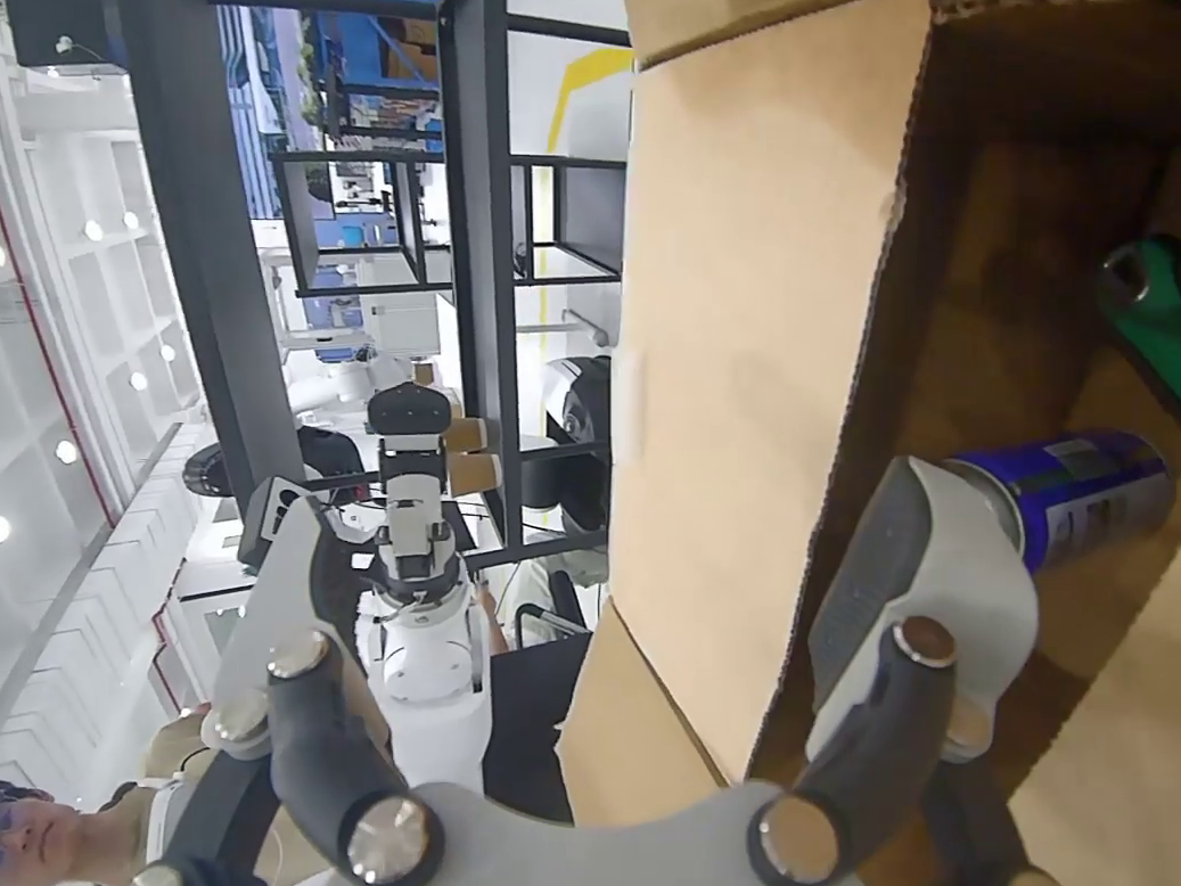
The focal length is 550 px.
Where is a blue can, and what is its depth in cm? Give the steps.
Pixel: (1085, 495)
Edges: (1047, 442), (1089, 549)
Apparent span = √((1089 − 1047)² + (549 − 442)²) = 115 px
True span ≈ 3.2 cm
Distance from the camera = focal length × true span ÷ apparent span = 550 × 3.2 ÷ 115 = 15.3 cm
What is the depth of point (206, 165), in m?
0.589
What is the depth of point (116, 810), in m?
0.753
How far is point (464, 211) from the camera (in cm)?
80.7
